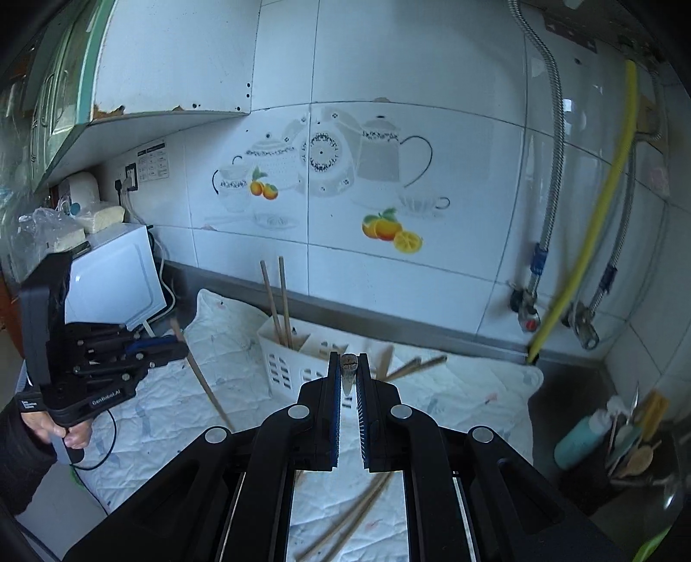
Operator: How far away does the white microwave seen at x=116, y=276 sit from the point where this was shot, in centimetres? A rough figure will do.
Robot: That's 46 centimetres.
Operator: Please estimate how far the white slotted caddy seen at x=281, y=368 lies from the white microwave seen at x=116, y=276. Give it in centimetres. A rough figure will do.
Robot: Estimated: 48 centimetres.
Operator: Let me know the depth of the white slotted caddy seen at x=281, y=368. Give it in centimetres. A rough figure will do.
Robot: That's 38 centimetres.
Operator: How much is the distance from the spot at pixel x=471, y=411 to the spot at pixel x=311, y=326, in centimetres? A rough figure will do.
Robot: Estimated: 33 centimetres.
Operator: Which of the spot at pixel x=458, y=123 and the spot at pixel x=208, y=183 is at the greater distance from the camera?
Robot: The more distant is the spot at pixel x=208, y=183.
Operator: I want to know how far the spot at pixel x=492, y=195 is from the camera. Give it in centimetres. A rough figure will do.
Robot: 33 centimetres or so.
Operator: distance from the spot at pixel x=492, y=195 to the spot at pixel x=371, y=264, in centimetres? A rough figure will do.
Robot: Close to 23 centimetres.
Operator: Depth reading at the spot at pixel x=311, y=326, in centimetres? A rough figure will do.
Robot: It's about 41 centimetres away.
